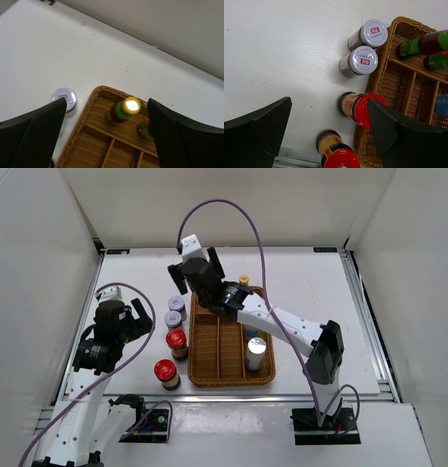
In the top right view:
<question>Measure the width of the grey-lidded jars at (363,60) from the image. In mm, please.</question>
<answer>The width across the grey-lidded jars at (363,60) works out to 57 mm.</answer>
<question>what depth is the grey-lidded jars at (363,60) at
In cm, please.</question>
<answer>From where the picture was taken, the grey-lidded jars at (363,60) is about 28.9 cm away.</answer>
